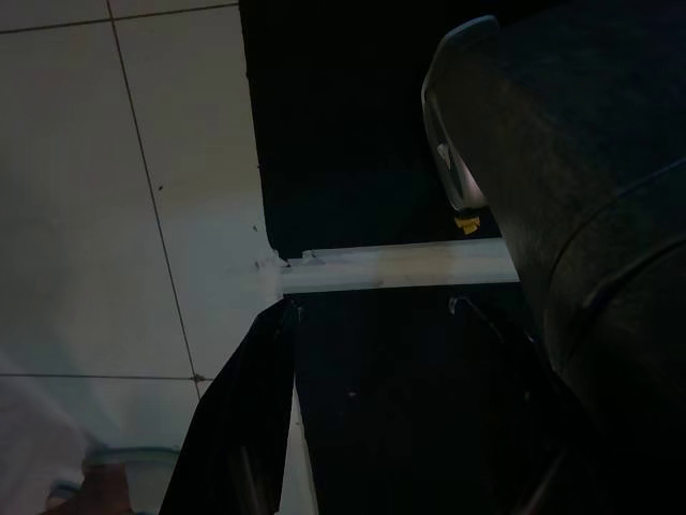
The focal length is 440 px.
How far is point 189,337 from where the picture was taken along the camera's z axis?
0.64 m

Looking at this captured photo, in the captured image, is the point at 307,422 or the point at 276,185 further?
the point at 307,422

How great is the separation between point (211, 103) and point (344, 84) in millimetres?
162

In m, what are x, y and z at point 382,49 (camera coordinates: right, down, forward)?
(0.036, -0.212, 0.457)

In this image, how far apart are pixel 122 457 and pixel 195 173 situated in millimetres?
513

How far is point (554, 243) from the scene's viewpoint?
90mm

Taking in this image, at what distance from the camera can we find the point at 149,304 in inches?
24.78

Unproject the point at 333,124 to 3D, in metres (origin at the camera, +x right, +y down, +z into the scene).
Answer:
(-0.015, -0.144, 0.492)

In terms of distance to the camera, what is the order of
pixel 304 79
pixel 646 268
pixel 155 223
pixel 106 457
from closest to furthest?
pixel 646 268, pixel 304 79, pixel 155 223, pixel 106 457

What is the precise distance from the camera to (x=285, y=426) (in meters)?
0.09

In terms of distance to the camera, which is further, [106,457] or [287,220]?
[106,457]

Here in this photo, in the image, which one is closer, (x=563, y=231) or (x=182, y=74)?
(x=563, y=231)

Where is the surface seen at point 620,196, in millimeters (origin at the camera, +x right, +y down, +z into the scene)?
(49, -10, 79)

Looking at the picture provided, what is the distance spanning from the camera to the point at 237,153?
531 millimetres

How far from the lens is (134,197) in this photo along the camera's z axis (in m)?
0.58

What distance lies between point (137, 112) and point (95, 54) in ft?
0.26

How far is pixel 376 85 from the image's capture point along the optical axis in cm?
46.9

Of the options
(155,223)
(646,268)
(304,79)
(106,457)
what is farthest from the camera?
(106,457)

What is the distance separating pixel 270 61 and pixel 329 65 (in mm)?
68

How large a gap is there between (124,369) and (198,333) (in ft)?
0.51

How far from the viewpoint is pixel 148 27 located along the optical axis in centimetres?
50.5

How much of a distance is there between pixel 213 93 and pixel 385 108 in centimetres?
20.3

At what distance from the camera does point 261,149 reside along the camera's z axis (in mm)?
521
